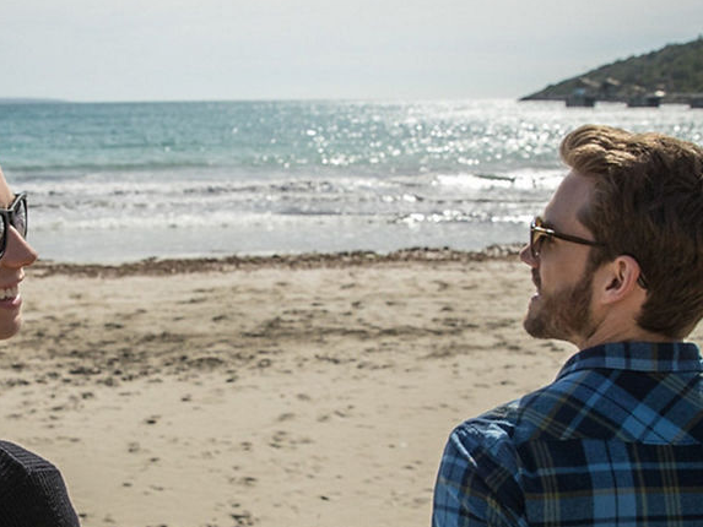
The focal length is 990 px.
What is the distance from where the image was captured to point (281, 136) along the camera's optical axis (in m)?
69.7

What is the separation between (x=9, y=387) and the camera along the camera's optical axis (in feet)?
25.8

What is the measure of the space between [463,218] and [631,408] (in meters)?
21.1

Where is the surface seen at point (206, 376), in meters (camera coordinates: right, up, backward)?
(-1.23, -0.96, -8.30)

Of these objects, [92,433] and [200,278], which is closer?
[92,433]

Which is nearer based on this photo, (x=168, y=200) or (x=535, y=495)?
(x=535, y=495)

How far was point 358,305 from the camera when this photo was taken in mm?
11445

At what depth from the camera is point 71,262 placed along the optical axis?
15.4 m

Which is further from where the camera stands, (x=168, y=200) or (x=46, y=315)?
(x=168, y=200)

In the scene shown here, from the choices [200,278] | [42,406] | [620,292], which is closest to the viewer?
[620,292]

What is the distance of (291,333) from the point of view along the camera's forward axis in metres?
9.95

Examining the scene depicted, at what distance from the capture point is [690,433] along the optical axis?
4.85 feet

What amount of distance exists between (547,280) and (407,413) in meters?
5.77

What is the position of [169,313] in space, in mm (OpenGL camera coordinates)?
(-2057, -559, -11063)

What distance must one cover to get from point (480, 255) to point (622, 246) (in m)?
14.8

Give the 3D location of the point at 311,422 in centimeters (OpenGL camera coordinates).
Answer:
(-30, -115, -712)

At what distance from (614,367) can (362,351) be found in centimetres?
772

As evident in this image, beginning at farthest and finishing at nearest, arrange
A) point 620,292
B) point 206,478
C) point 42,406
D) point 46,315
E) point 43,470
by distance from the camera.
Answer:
point 46,315
point 42,406
point 206,478
point 620,292
point 43,470

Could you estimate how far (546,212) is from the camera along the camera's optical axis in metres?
1.72

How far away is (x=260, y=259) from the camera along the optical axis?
613 inches

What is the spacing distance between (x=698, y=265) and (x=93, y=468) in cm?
516

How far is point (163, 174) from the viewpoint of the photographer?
3358 centimetres

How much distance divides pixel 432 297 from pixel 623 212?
414 inches
